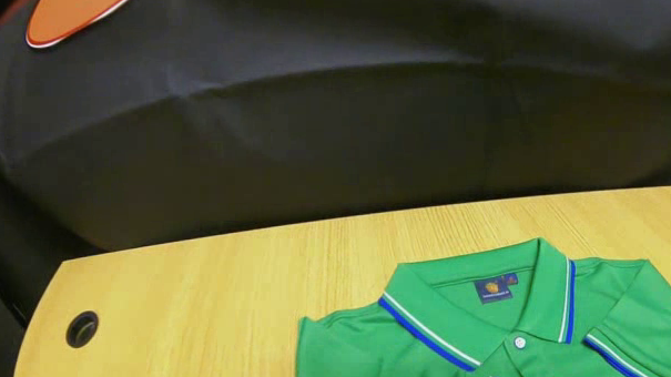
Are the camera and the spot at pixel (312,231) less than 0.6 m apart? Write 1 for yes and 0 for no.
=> 1
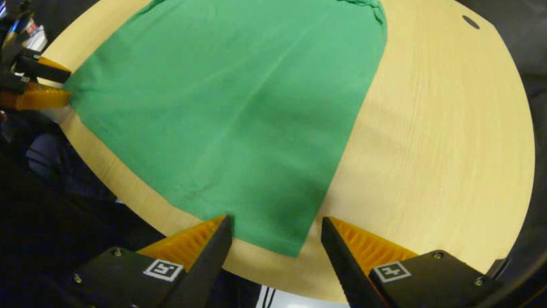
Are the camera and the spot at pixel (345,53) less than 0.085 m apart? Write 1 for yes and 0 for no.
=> 0
